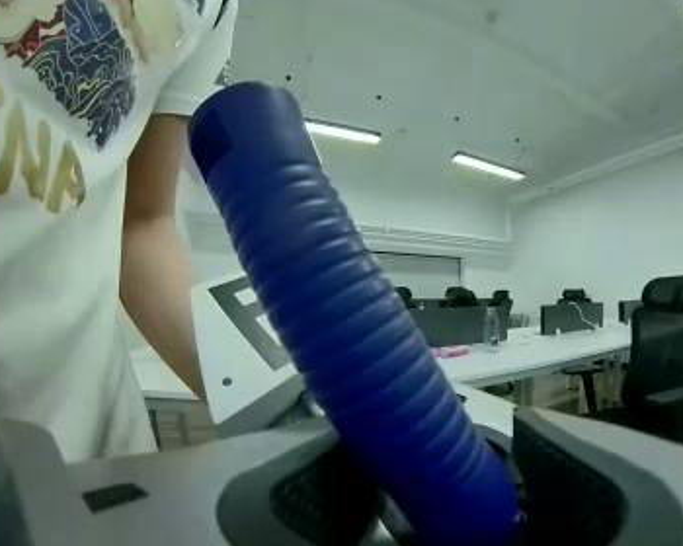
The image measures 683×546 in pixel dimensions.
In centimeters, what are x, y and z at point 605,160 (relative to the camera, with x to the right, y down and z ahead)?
(368.5, -169.9, 290.8)

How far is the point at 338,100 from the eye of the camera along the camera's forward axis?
354.4 cm

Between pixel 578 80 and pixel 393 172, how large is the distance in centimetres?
310.6

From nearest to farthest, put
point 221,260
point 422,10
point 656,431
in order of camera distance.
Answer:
point 656,431 → point 422,10 → point 221,260

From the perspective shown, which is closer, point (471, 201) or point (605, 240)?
point (605, 240)

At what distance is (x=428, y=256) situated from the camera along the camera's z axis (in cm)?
494.7

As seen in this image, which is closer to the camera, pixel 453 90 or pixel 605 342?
pixel 605 342

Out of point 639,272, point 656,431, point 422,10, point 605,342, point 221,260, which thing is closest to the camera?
point 656,431

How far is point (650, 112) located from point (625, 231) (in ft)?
5.774

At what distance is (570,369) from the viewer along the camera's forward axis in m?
1.209

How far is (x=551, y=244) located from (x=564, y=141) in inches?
70.53

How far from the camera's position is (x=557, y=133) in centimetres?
318.8

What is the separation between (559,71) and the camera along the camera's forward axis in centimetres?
221.0

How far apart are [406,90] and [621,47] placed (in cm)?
250.6

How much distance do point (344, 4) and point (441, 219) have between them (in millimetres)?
3584

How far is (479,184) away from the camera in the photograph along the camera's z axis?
194.12 inches

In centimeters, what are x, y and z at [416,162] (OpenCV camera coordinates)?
(121.2, -191.9, 477.6)

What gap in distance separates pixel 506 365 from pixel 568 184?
422.0cm

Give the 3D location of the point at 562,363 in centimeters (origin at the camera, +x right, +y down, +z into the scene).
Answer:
(115.4, 52.1, 124.0)

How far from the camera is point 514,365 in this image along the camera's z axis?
1.232m

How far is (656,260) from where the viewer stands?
7.509 feet

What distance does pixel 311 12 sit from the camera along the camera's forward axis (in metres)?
2.331

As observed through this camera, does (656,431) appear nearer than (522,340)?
Yes
